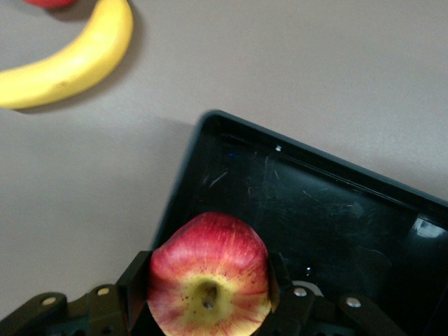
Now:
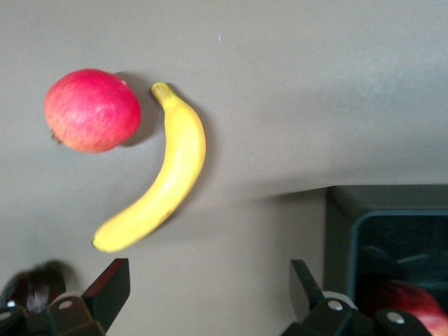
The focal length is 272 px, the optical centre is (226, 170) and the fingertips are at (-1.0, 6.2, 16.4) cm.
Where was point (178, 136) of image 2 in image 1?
[101, 16]
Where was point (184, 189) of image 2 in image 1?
[87, 67]
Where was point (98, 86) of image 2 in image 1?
out of view
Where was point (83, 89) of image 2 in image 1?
out of view
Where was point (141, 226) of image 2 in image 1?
[31, 87]
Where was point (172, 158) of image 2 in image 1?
[88, 35]
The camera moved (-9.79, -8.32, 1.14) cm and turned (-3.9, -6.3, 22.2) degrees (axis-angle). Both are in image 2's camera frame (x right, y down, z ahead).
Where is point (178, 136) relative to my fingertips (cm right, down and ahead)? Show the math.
Same point in image 1: (101, 16)
Lens distortion: small
Without the rotation = (101, 16) rotated by (3.9, 6.3, -22.2) degrees = (81, 53)
Disparity in x = 81 − 178 = -97 px
Pixels from centre = 81 − 226 = -145 px
Depth = (focal length × move right − pixels from centre × move ahead) ÷ disparity = (272 × (-9.79) − (-145) × 1.14) ÷ (-97) = (-2662.88 − (-165.3)) ÷ (-97) = -2497.58 ÷ (-97) = 25.7 cm
Right of the camera = (x − centre x) × depth ÷ focal length = (178 − 226) × 25.7 ÷ 272 = -4.5 cm
Down from the camera = (y − centre y) × depth ÷ focal length = (136 − 170) × 25.7 ÷ 272 = -3.2 cm
From the fingertips = (right, down, depth) − fingertips = (-4.5, -3.2, 25.7) − (-1.0, 6.2, 16.4) = (-3.5, -9.4, 9.3) cm
Would closing now pinch that exact spot? no
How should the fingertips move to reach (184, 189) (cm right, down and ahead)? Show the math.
Same point in image 1: (87, 67)
Lens distortion: small
Without the rotation = (87, 67) rotated by (3.9, 6.3, -22.2) degrees = (89, 105)
Disparity in x = 89 − 184 = -95 px
Pixels from centre = 89 − 226 = -137 px
Depth = (focal length × move right − pixels from centre × move ahead) ÷ disparity = (272 × (-9.79) − (-137) × 1.14) ÷ (-95) = (-2662.88 − (-156.18)) ÷ (-95) = -2506.7 ÷ (-95) = 26.4 cm
Right of the camera = (x − centre x) × depth ÷ focal length = (184 − 226) × 26.4 ÷ 272 = -4.1 cm
Down from the camera = (y − centre y) × depth ÷ focal length = (189 − 170) × 26.4 ÷ 272 = 1.8 cm
From the fingertips = (right, down, depth) − fingertips = (-4.1, 1.8, 26.4) − (-1.0, 6.2, 16.4) = (-3.1, -4.4, 10.0) cm
Would closing now pinch that exact spot? no
